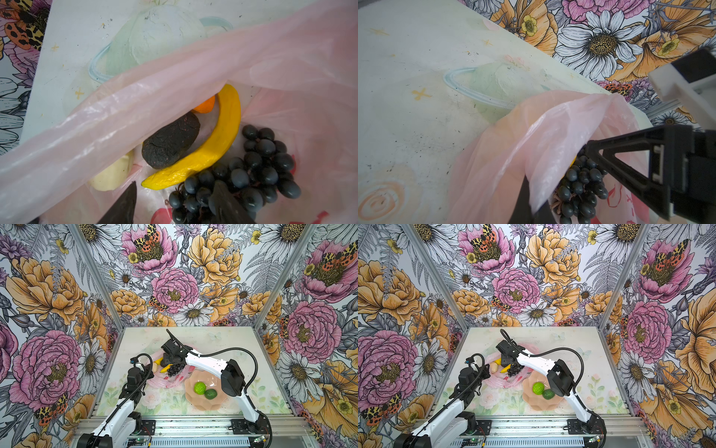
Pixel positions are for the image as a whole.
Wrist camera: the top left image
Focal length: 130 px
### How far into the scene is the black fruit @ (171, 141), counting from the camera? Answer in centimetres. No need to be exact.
15 centimetres.

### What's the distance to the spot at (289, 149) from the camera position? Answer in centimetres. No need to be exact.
16 centimetres.

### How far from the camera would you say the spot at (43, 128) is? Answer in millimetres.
281 millimetres.

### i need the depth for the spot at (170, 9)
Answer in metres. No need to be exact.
0.22 metres.

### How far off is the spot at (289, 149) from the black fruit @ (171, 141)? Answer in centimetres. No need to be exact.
15 centimetres.

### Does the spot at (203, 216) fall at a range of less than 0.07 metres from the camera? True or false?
False.

